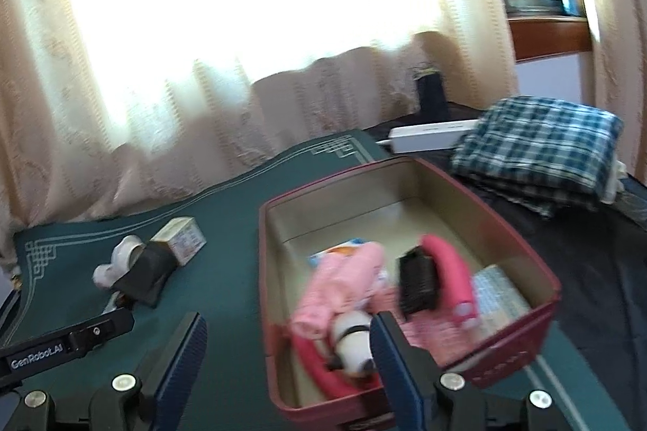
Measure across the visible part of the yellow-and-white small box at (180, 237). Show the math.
True size ≈ 5.8 cm
Edge pixels: (166, 224), (197, 252)
Apparent size = √((197 − 166)² + (252 − 224)²) = 42 px
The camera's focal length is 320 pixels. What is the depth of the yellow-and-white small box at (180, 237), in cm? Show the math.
Depth = focal length × true size ÷ apparent size = 320 × 5.8 ÷ 42 = 44.2 cm
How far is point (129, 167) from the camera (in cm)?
55.9
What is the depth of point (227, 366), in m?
0.261
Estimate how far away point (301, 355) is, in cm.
21.4
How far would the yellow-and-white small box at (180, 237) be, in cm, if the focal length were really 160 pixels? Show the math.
Depth = focal length × true size ÷ apparent size = 160 × 5.8 ÷ 42 = 22.1 cm
